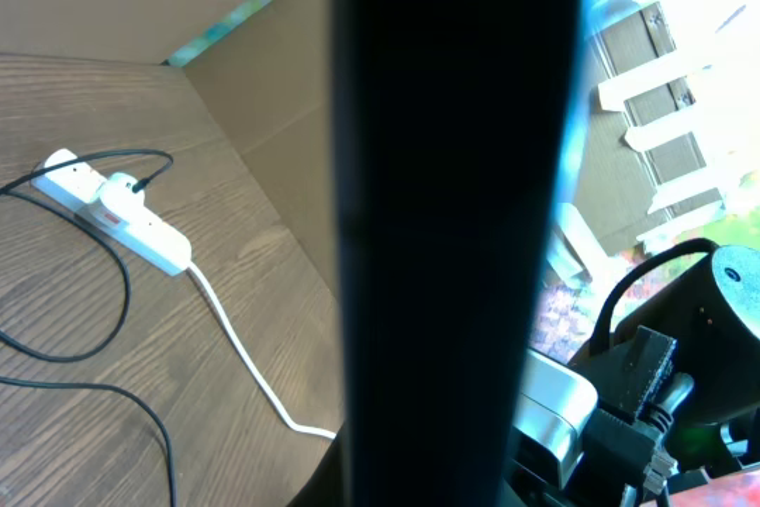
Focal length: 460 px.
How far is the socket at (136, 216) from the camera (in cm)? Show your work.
Actual size ≈ 18.5 cm
Edge pixels: (61, 168), (190, 251)
Size in pixels = √((190 − 61)² + (251 − 168)²) = 153 px
Depth = focal length × actual size / size in pixels = 460 × 18.5 / 153 = 55.6 cm
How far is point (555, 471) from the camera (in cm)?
12.5
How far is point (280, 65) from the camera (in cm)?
95.3
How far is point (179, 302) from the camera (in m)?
0.630
